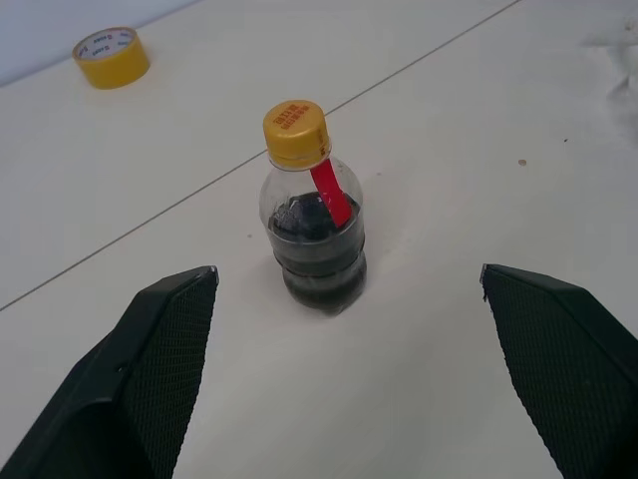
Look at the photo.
Based on this photo, what's the distance between the bottle at <311, 199> and the yellow cap at <295, 132> in centimetres?
Answer: 4.1 centimeters.
Can you tell whether the bottle is broader than 3 centimeters? Write 1 for yes and 0 for no.
Answer: 1
How wide is the yellow cap at <295, 132> where the fingers would close on it in centimetres?
Answer: 2.7 centimeters.
